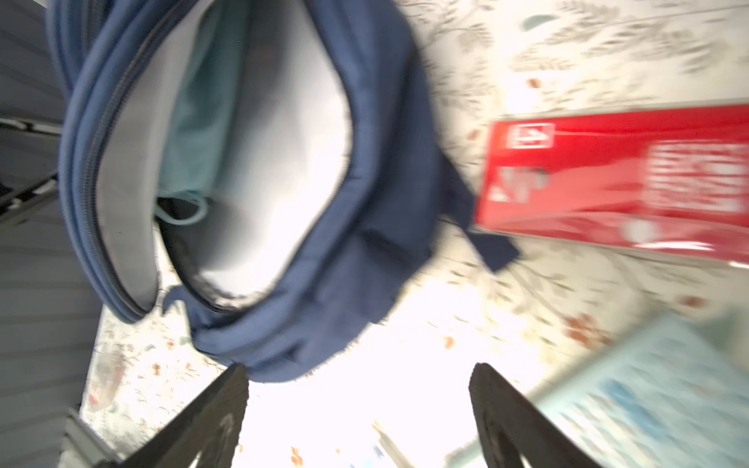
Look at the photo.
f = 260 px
- If only the calculator can be moved, which way, left or right, should it go in the camera image to line up with the gripper?
a: right
b: left
- b: left
- After turning the picture upside down, would the calculator end up nearer the top edge than the red packet located at [615, 178]?
a: no
b: yes
- b: yes
- Suppose you tipped the photo onto its side so its top edge faced right. Which of the calculator or the red packet located at [615, 178] would sit nearer the left edge?
a: the red packet
b: the calculator
- b: the calculator
- To drag the calculator away from the centre of the photo, which way should it be pulled, right or left?
a: left
b: right
- b: right
